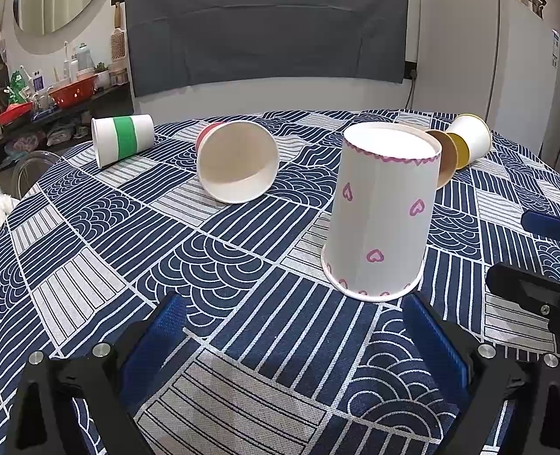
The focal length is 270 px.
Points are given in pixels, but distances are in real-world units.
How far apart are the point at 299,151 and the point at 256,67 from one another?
2.475 feet

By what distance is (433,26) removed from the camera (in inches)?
29.84

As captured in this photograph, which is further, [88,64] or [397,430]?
[88,64]

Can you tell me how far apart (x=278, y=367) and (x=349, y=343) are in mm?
40

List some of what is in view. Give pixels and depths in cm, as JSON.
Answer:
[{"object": "fridge", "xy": [482, 60], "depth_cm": 59.0}, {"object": "round blue patterned table", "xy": [215, 248], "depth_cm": 19.3}, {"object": "green-banded cup", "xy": [121, 139], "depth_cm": 30.5}]

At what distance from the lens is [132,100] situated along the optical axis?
86.3cm

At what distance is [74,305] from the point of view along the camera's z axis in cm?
14.5

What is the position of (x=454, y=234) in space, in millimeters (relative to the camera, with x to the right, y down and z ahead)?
(152, 7, 200)

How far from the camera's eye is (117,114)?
76.4 centimetres

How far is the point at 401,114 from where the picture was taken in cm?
49.9

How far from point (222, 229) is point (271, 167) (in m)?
0.074

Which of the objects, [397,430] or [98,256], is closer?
[397,430]

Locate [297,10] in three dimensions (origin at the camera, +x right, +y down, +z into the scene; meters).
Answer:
(0.052, -0.802, 0.757)

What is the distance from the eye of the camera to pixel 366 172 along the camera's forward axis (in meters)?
0.117

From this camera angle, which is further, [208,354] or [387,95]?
[387,95]

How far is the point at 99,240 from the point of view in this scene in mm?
199

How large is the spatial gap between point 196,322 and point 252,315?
0.033 metres

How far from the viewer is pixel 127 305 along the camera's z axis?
0.493 ft
